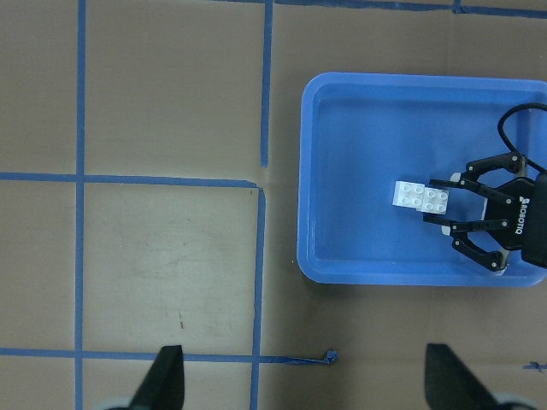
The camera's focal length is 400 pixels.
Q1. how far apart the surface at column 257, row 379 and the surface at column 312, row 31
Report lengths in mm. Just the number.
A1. 477

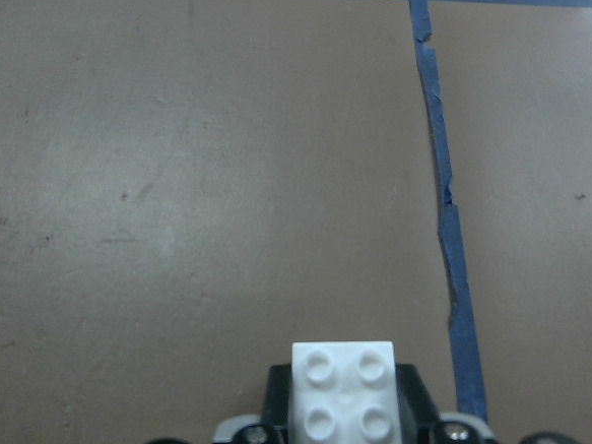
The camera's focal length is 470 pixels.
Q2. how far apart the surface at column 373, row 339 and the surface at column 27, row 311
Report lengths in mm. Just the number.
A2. 127

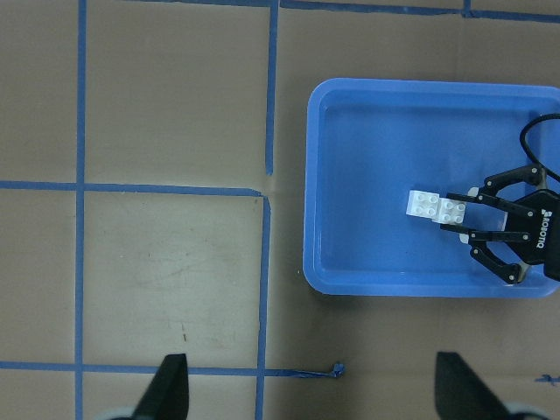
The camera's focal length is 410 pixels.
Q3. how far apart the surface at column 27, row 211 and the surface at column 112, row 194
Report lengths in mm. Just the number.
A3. 112

